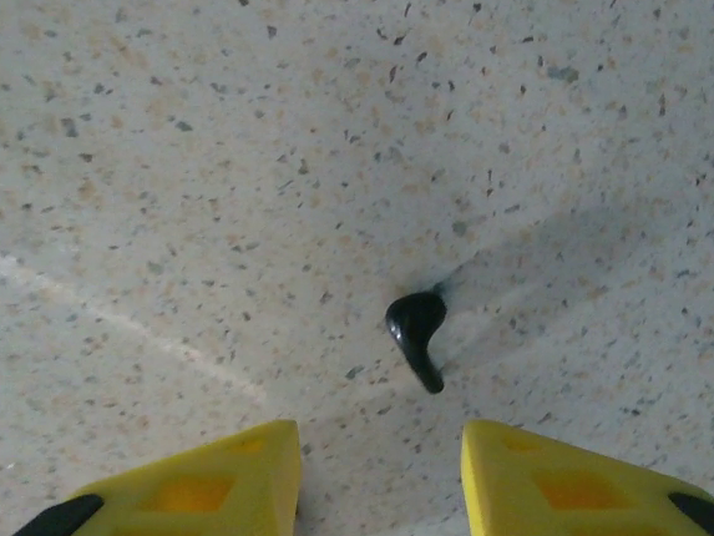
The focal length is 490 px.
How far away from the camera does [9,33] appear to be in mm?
113

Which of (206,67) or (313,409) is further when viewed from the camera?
(313,409)

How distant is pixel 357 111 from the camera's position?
11.7 cm

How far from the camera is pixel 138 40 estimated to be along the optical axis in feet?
0.371

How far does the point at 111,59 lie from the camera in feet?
0.377

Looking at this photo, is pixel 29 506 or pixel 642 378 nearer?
pixel 642 378

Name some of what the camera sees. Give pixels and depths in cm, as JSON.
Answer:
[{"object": "table", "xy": [158, 143], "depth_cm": 12.1}, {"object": "loose earbud", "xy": [416, 328], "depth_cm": 12.5}]

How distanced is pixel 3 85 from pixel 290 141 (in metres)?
0.070

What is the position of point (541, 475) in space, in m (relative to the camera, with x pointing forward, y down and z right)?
(0.069, 0.030, 0.026)

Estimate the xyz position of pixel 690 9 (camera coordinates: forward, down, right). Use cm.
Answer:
(10.7, -5.9, 7.6)

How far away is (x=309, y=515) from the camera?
164mm

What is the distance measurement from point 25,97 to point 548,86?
4.96 inches

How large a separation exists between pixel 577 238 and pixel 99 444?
0.511ft

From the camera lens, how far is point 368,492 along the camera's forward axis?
0.525ft

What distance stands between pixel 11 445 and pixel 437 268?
0.144 m

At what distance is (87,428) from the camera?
0.503ft

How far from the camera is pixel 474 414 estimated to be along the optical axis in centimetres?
14.8
